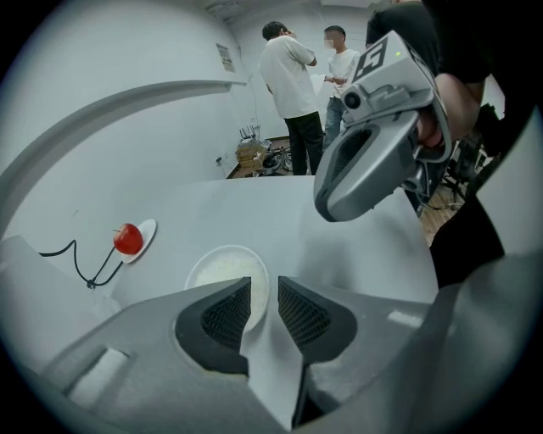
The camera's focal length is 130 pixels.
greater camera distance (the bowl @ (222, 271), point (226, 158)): point (226, 158)
